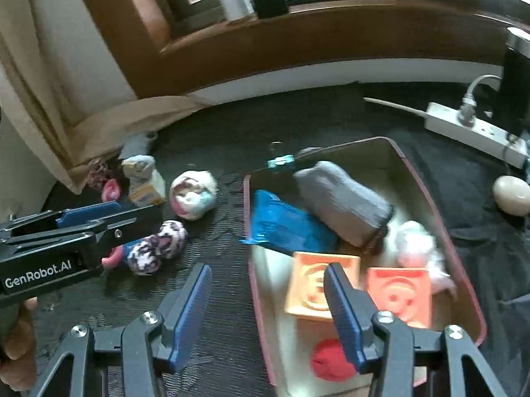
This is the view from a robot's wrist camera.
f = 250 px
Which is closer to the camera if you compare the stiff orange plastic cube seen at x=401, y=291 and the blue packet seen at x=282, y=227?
Looks like the stiff orange plastic cube.

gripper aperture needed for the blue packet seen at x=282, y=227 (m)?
My estimate is 0.044 m.

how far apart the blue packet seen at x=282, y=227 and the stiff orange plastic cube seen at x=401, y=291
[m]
They're about 0.117 m apart.

